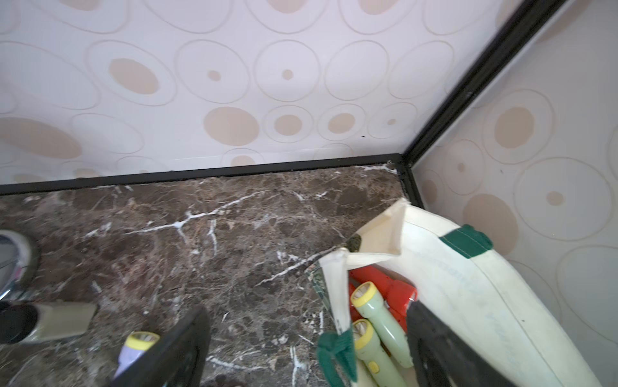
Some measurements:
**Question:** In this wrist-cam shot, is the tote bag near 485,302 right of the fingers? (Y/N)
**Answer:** Y

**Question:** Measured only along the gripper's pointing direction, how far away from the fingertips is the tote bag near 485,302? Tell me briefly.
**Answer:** The tote bag near 485,302: 11.7cm.

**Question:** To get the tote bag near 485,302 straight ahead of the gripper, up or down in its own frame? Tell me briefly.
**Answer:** The gripper should go down.

